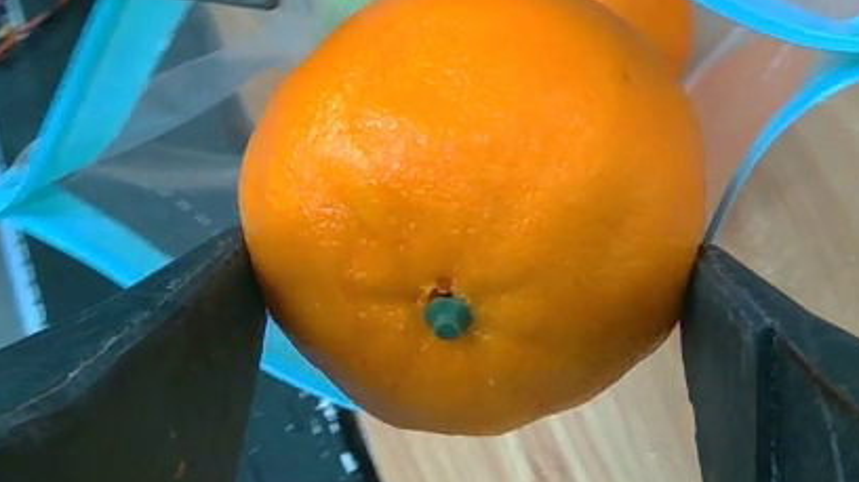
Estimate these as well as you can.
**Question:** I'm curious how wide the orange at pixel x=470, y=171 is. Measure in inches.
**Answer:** 2.6 inches

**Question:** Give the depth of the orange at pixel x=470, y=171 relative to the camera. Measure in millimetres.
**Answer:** 117 millimetres

